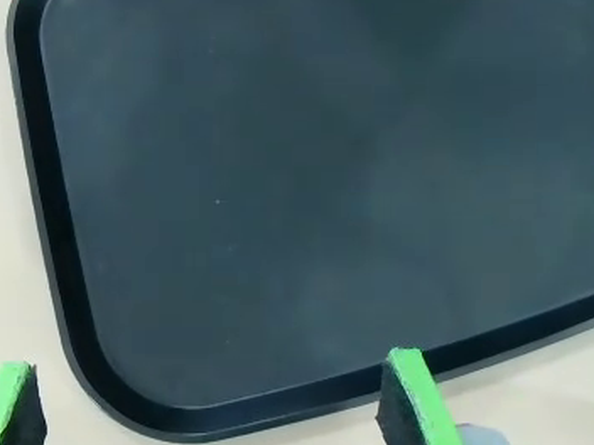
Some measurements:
range to the spot at pixel column 259, row 177: 288 millimetres
measured depth of the spot at pixel column 230, row 427: 263 millimetres
camera-to-spot at pixel column 429, row 101 distance: 298 millimetres
